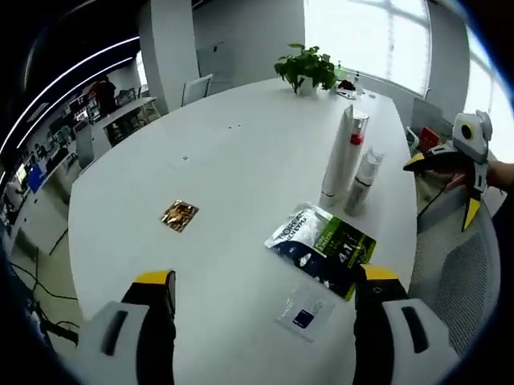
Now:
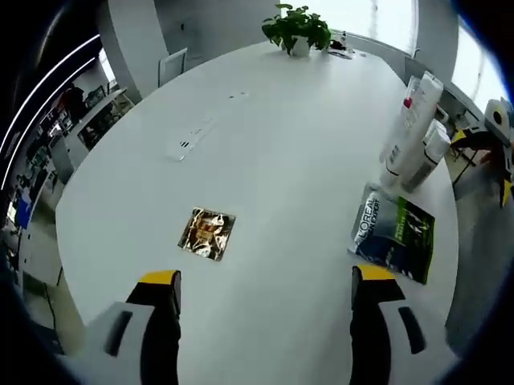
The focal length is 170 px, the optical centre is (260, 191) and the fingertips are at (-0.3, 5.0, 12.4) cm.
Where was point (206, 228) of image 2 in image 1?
[179, 211]
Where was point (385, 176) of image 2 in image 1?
[323, 198]
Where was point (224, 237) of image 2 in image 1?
[188, 218]
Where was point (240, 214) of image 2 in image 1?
[203, 208]
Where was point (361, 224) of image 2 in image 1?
[284, 229]
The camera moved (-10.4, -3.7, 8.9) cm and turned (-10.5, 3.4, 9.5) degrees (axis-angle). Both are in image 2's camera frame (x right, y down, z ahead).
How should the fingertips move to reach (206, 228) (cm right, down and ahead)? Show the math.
In image 1: (179, 211)
Lens distortion: too large to triangulate
Estimated depth ~ 21.6 cm
Right of the camera ~ -7.3 cm
Down from the camera ~ 4.9 cm
Offset = (right, down, depth) - fingertips = (-7.3, 4.9, 21.6) - (-0.3, 5.0, 12.4) = (-7.0, -0.1, 9.2) cm
Between the fingers? no
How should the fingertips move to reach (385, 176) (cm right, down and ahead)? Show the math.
In image 1: (323, 198)
Lens distortion: too large to triangulate
Estimated depth ~ 20.8 cm
Right of the camera ~ 19.2 cm
Down from the camera ~ -2.3 cm
Offset = (right, down, depth) - fingertips = (19.2, -2.3, 20.8) - (-0.3, 5.0, 12.4) = (19.5, -7.3, 8.4) cm
Between the fingers? no
